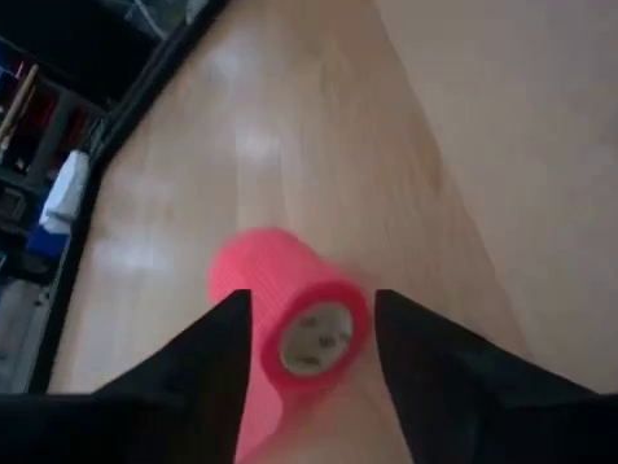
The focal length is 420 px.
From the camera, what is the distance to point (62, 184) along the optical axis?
215.1 cm

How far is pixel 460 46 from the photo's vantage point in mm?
180

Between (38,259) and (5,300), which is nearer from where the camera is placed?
(38,259)

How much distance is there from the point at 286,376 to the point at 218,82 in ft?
1.041

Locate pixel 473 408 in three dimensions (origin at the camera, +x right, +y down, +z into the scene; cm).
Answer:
(2.5, 2.7, 6.6)

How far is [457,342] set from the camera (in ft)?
0.248

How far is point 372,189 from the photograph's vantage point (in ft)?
0.612

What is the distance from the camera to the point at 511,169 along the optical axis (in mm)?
143

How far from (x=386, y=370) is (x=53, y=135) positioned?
394.7 cm

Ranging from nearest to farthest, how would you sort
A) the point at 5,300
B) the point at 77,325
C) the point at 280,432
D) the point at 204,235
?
the point at 280,432
the point at 204,235
the point at 77,325
the point at 5,300

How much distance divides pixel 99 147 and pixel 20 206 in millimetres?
3334

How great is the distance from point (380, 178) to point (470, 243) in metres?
0.055

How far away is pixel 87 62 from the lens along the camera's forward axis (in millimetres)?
3949

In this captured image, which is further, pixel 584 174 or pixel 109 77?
pixel 109 77

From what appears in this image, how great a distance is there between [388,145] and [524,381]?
140mm

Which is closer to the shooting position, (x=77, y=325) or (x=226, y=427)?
(x=226, y=427)

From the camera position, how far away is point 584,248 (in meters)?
0.119

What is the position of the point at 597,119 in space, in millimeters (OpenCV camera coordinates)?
(85, -33, 129)

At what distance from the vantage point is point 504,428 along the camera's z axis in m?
0.059

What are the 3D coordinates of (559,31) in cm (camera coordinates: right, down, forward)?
(8.5, -6.8, 14.9)

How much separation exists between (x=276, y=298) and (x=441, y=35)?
0.141 m

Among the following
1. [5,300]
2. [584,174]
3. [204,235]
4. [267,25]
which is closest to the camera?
[584,174]

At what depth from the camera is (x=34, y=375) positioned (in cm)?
43.7
